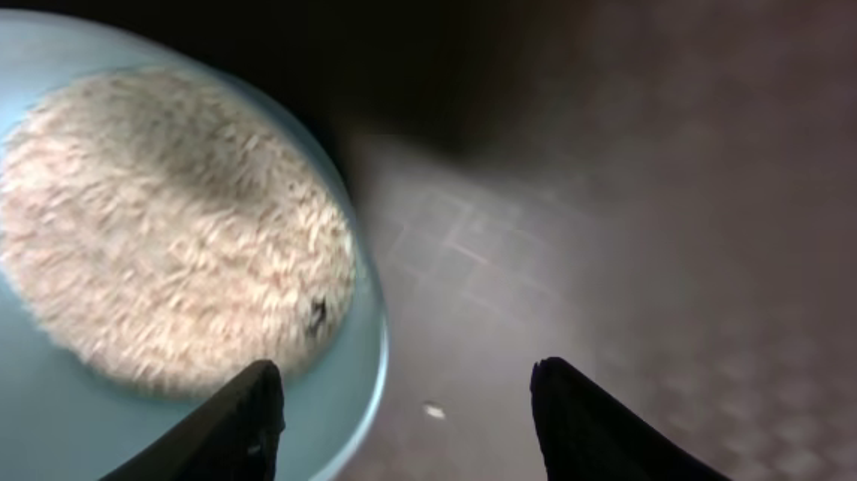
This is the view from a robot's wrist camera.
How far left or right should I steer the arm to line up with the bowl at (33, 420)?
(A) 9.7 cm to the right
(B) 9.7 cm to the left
B
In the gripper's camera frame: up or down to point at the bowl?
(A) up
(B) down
B
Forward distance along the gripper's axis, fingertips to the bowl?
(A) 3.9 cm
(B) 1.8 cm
B
